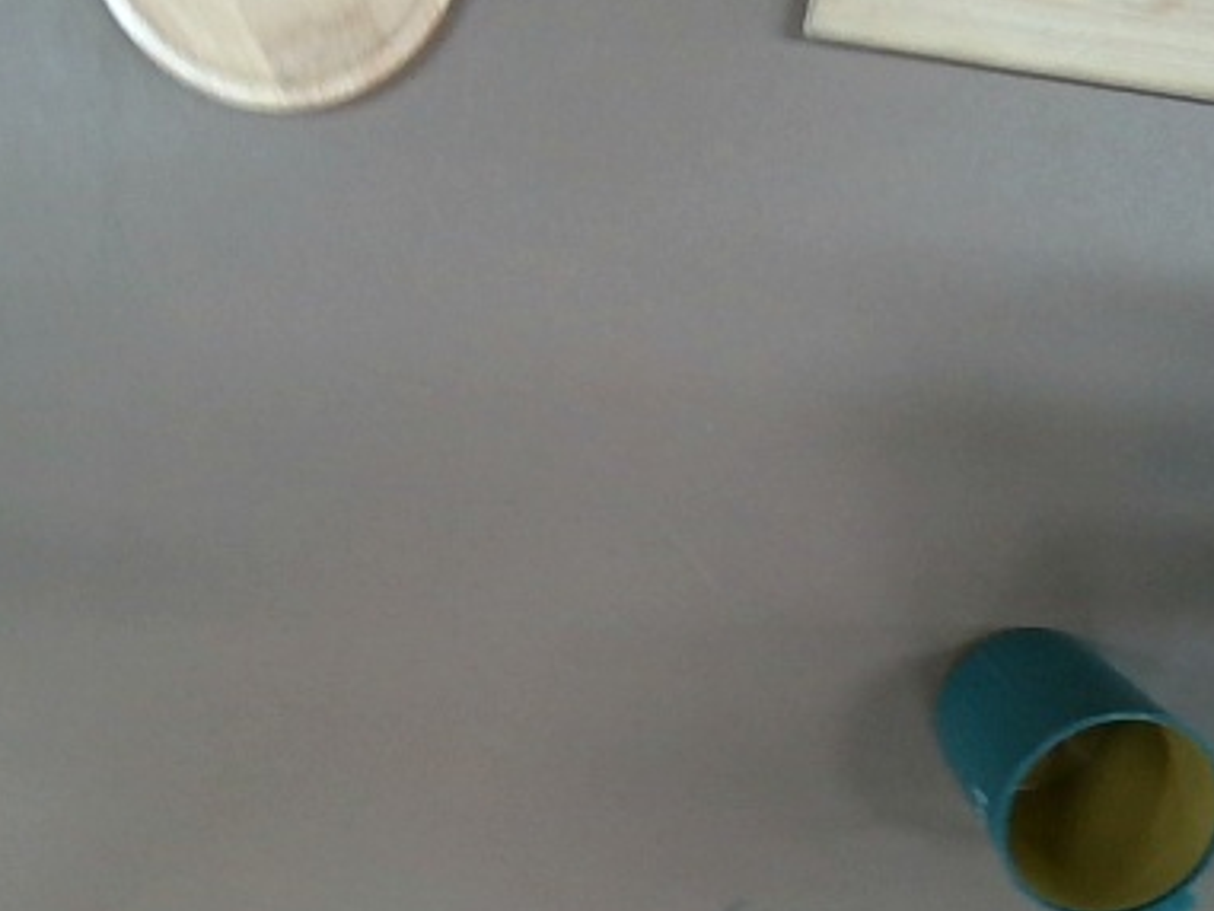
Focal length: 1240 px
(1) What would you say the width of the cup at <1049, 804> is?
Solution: 8.0 centimetres
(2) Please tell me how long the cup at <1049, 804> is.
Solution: 11.6 centimetres
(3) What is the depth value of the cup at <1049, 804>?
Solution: 50.8 centimetres
